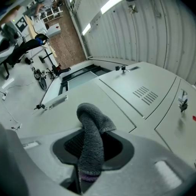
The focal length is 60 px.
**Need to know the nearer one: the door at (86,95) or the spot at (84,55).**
The door at (86,95).

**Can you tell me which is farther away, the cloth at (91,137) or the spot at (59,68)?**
The spot at (59,68).

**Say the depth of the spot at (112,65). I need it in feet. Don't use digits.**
Seven feet.

